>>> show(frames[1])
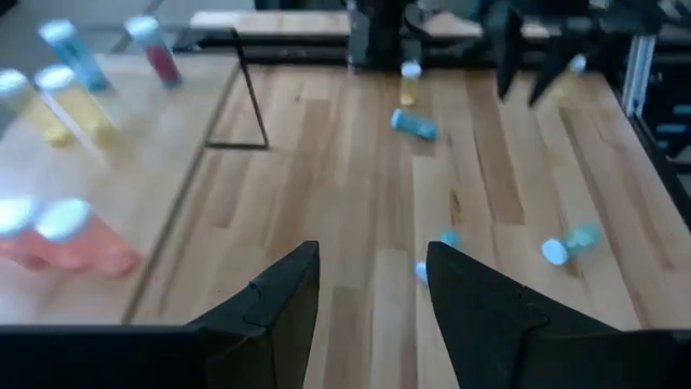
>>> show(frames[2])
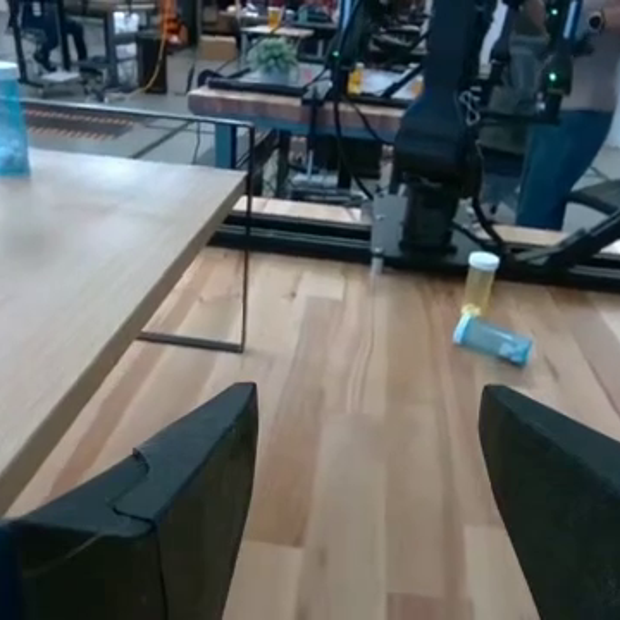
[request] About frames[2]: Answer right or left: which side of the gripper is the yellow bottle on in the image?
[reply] right
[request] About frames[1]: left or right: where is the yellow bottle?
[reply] left
